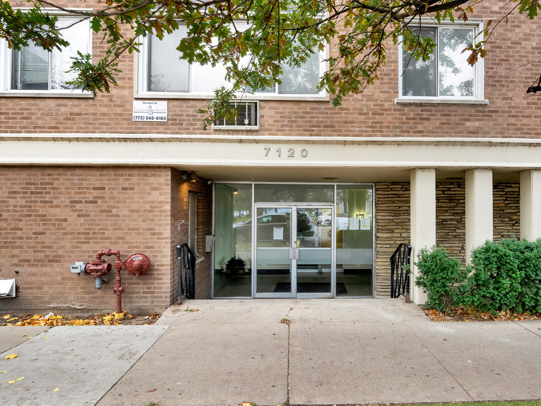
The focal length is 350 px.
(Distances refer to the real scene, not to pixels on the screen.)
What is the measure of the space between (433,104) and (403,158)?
3.95ft

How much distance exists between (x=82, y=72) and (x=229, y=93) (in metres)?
1.93

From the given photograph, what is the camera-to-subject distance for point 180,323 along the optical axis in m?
5.78

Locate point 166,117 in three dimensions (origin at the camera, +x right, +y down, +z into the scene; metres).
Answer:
(-1.88, -1.57, 6.68)

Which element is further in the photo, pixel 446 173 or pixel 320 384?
pixel 446 173

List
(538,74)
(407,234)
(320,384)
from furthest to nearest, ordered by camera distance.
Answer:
(407,234), (538,74), (320,384)

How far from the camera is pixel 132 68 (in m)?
6.72

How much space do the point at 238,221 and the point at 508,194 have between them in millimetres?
6508

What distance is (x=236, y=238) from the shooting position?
875 cm

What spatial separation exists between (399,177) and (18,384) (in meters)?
7.12

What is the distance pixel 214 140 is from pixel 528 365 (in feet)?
18.9

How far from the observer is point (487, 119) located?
6379 millimetres

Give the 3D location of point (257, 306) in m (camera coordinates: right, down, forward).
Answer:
(-0.20, 1.94, 6.58)

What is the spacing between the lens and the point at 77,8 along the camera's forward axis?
6.96 metres

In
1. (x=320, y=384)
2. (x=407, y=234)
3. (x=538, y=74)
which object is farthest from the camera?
(x=407, y=234)

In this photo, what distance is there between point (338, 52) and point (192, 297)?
567 cm

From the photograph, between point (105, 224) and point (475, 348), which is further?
point (105, 224)

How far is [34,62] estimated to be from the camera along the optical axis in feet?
22.7

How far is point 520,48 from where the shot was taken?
6427 mm

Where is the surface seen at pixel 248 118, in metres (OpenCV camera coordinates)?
(-0.37, -1.58, 6.69)

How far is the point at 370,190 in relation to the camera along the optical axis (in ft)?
27.4

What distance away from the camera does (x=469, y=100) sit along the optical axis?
6379 millimetres
